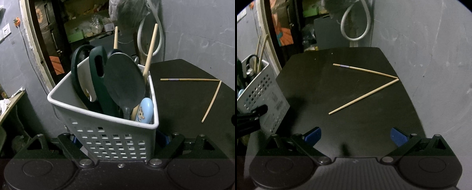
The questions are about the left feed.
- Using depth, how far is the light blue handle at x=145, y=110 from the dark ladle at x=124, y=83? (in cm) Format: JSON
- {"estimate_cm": 3.0}
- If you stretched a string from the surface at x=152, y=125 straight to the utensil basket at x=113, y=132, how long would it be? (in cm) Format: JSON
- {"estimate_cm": 2.9}
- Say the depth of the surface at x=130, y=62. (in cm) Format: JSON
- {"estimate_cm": 9.8}
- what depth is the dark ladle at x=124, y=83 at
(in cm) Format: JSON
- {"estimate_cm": 10.6}
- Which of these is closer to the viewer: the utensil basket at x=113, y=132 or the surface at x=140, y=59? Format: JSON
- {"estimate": "utensil basket at x=113, y=132"}
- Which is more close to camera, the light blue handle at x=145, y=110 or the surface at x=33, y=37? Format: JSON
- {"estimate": "light blue handle at x=145, y=110"}
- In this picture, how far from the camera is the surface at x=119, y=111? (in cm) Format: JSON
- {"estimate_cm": 11.9}
